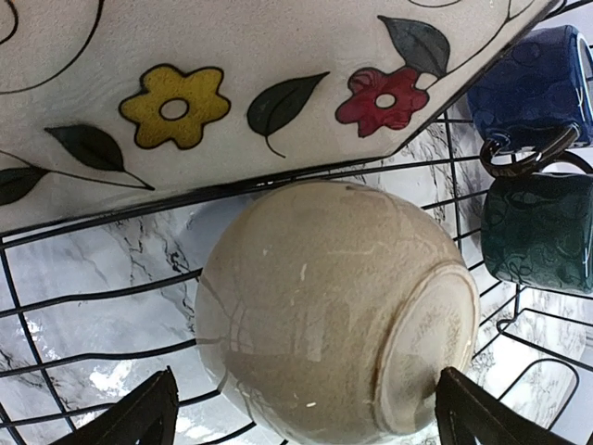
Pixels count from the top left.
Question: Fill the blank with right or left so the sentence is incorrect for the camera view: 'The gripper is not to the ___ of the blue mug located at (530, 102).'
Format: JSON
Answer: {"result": "left"}

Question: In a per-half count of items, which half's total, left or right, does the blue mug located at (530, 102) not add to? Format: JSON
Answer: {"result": "left"}

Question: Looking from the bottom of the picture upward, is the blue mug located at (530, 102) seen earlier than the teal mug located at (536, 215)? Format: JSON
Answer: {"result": "no"}

